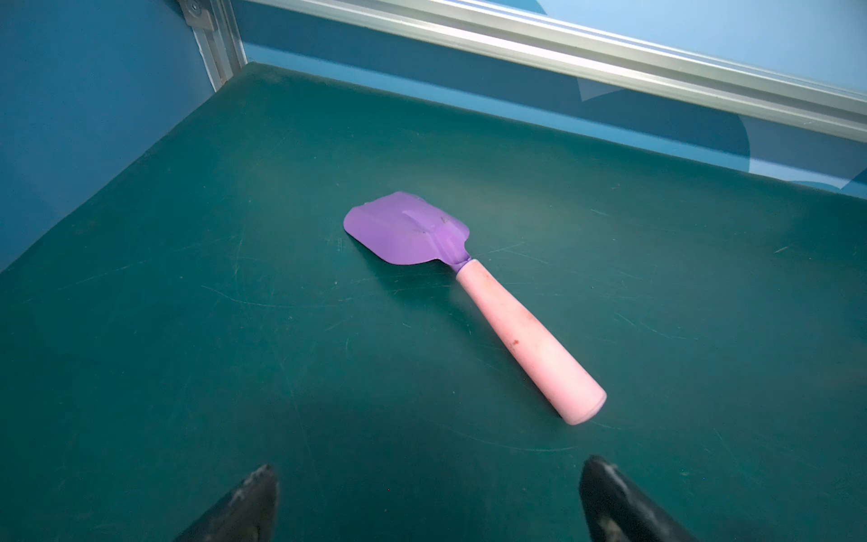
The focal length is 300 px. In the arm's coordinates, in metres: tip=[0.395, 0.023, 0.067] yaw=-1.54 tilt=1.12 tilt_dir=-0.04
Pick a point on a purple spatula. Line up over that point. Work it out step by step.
Purple spatula: pixel (411, 234)
Where the gripper would land: (406, 502)
Offset right in the image ≈ -0.005 m
Offset up in the image ≈ 0.136 m
Image right, in the arm's axes = (cos(yaw), sin(yaw)) = (cos(-1.54), sin(-1.54)) = (0.031, -1.000)
Image up, in the arm's axes = (-sin(yaw), cos(yaw)) = (1.000, 0.031)
Move = offset right * image right + offset up * image up = -0.005 * (0.031, -1.000) + 0.136 * (1.000, 0.031) = (0.136, 0.009) m
New position = tip + move = (0.395, 0.023) + (0.136, 0.009) = (0.531, 0.032) m
Distance to move = sqrt(0.136^2 + 0.009^2) = 0.136 m
Lined up before moving (within 0.02 m)? 0.136 >= 0.02, so no
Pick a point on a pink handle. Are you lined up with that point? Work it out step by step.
Pink handle: pixel (570, 388)
Where the gripper would land: (406, 502)
Offset right in the image ≈ 0.079 m
Offset up in the image ≈ 0.044 m
Image right, in the arm's axes = (cos(yaw), sin(yaw)) = (cos(-1.54), sin(-1.54)) = (0.031, -1.000)
Image up, in the arm's axes = (-sin(yaw), cos(yaw)) = (1.000, 0.031)
Move = offset right * image right + offset up * image up = 0.079 * (0.031, -1.000) + 0.044 * (1.000, 0.031) = (0.046, -0.078) m
New position = tip + move = (0.395, 0.023) + (0.046, -0.078) = (0.441, -0.055) m
Distance to move = sqrt(0.046^2 + (-0.078)^2) = 0.091 m
Lined up (within 0.02 m)? 0.091 >= 0.02, so no
